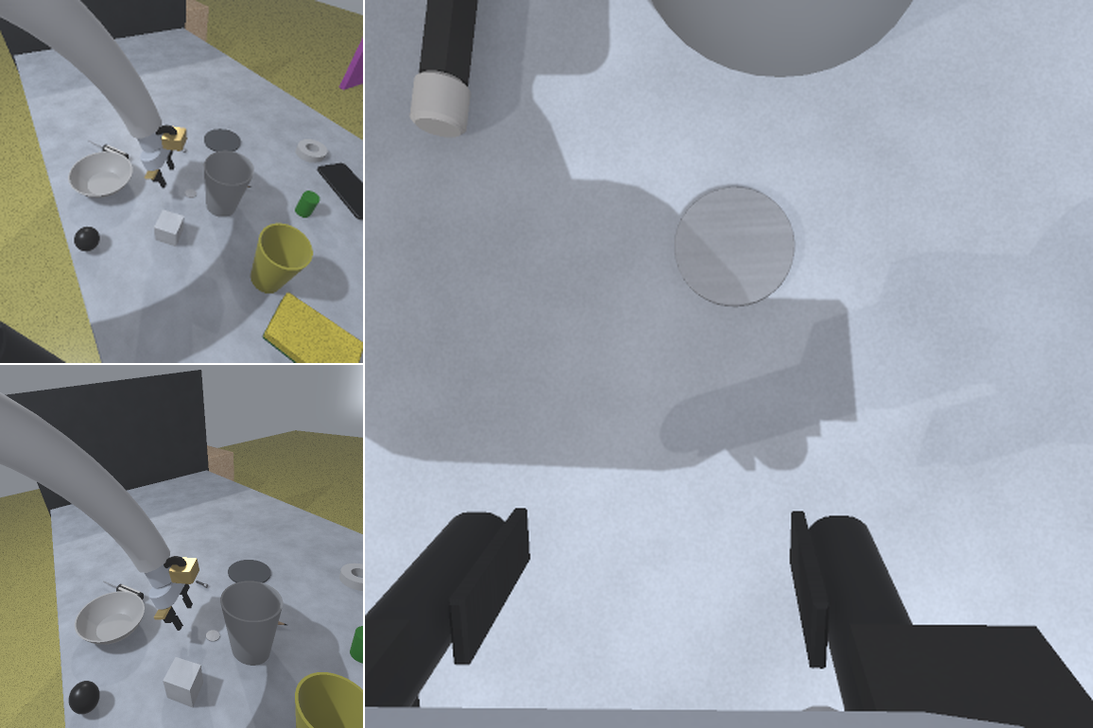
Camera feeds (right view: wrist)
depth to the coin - 12.8 cm.
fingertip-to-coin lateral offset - Right 1.3 cm.
